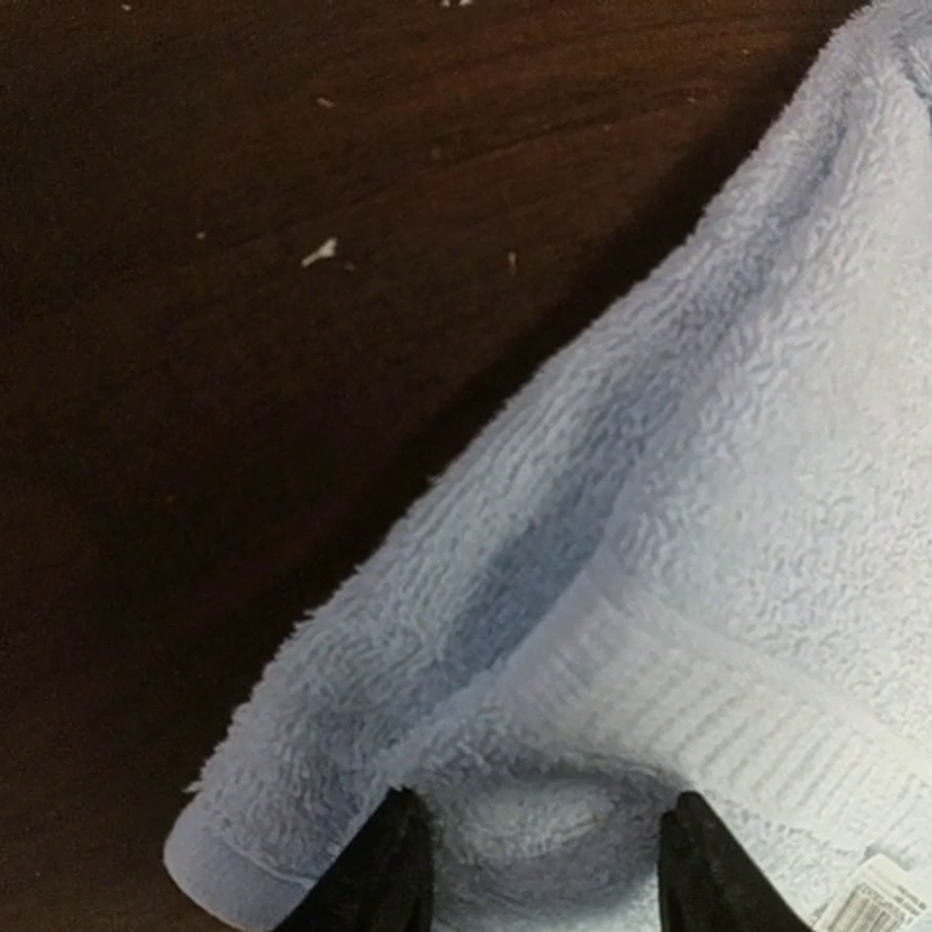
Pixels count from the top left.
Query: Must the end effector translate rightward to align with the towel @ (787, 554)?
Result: yes
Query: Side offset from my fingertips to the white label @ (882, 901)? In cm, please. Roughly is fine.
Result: right 8
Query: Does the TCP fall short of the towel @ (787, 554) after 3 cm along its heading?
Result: no
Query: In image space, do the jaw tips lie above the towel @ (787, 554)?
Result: no
